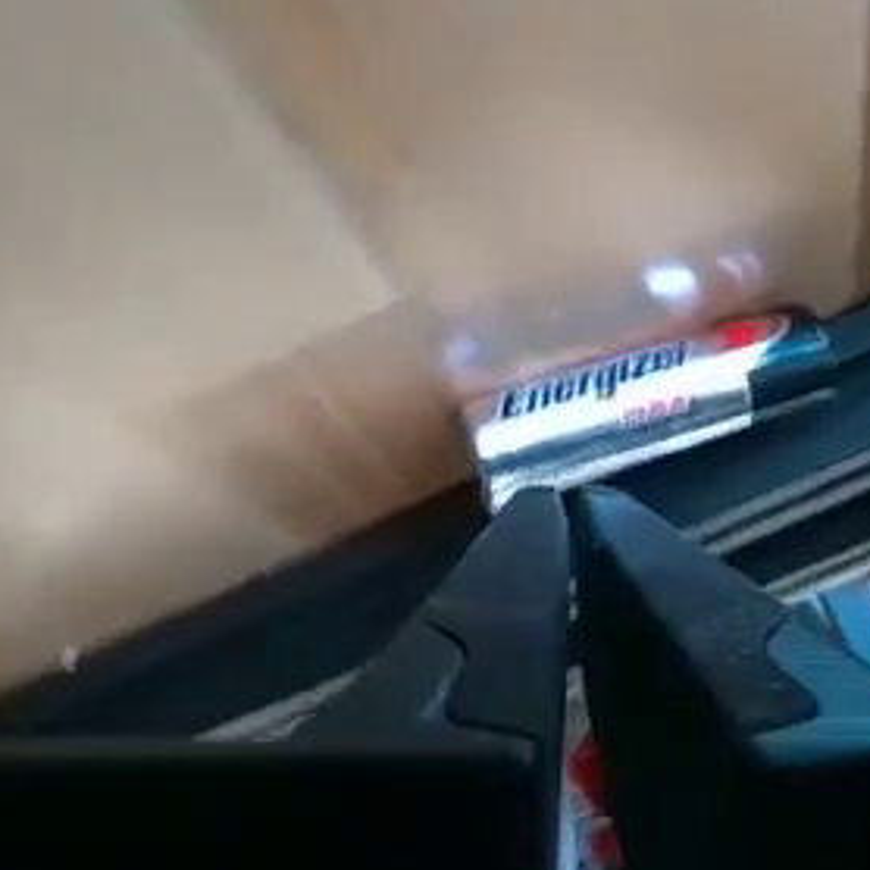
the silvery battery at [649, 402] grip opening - 1.4 cm.
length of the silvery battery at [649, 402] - 4.8 cm.
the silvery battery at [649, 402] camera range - 13.0 cm.
